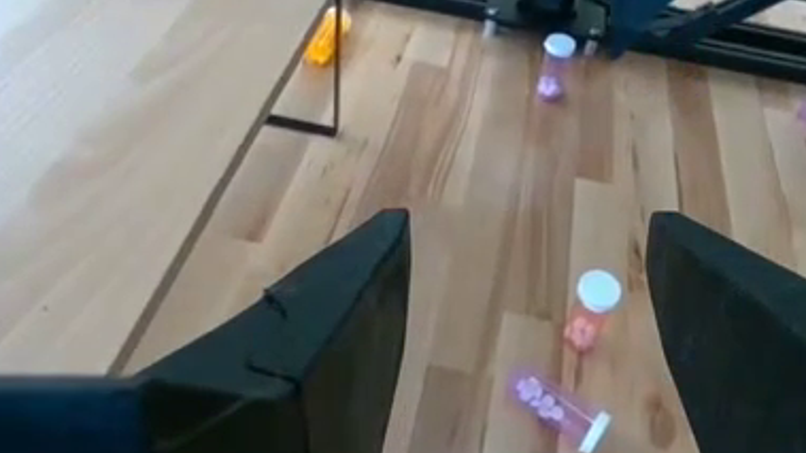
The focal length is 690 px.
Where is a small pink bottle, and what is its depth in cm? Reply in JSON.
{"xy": [581, 420], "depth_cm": 43.1}
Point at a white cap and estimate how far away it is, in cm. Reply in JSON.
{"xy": [598, 288], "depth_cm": 43.3}
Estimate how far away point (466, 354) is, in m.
0.455
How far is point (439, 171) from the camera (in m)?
0.573
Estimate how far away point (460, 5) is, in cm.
73.8
